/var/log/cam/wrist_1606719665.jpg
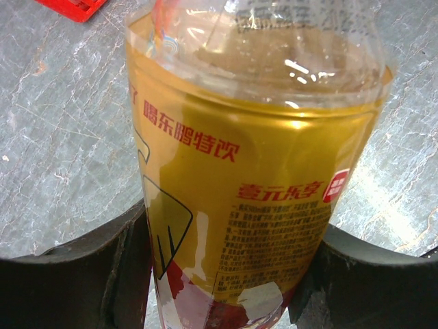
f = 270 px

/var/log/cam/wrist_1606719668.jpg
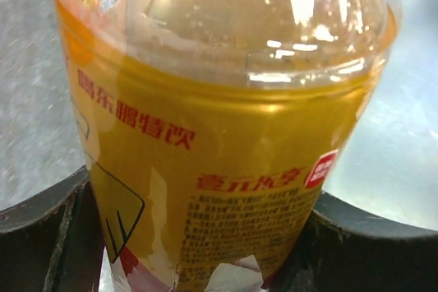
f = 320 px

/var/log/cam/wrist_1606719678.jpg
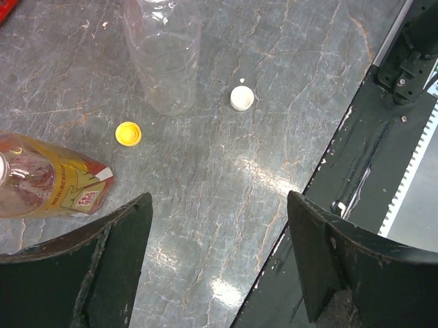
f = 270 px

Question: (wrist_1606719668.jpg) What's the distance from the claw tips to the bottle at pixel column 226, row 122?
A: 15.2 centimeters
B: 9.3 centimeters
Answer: B

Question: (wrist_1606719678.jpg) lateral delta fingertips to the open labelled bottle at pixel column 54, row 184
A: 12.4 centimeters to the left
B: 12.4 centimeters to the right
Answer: A

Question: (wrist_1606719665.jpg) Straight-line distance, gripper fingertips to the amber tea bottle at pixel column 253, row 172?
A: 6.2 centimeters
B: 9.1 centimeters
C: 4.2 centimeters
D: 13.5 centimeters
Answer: B

